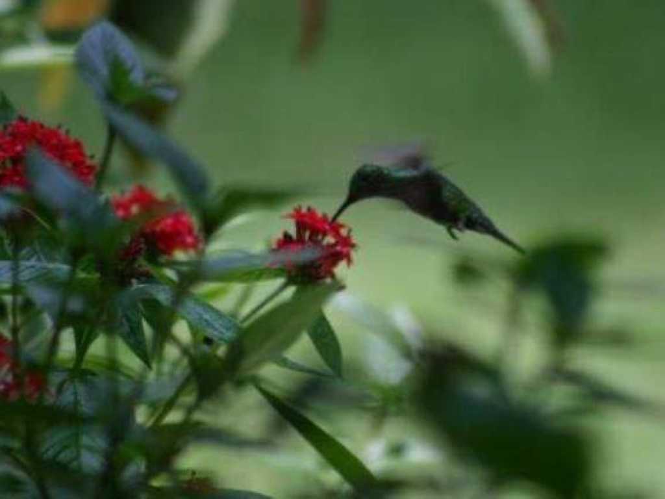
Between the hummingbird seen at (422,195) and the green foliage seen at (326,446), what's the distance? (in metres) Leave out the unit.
0.13
